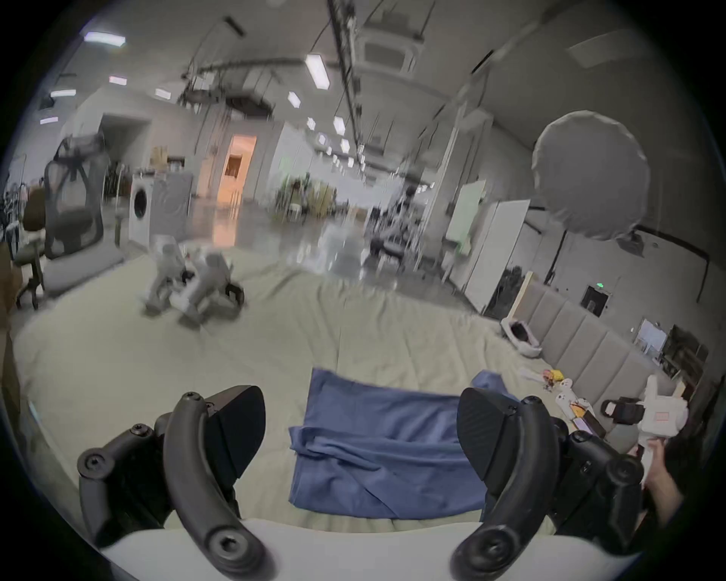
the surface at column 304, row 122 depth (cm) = 580.6
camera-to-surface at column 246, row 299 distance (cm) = 61.9
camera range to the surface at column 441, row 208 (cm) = 551.0
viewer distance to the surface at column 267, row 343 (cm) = 48.1
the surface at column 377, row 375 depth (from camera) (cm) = 50.8
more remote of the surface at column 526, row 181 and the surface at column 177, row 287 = surface at column 526, row 181
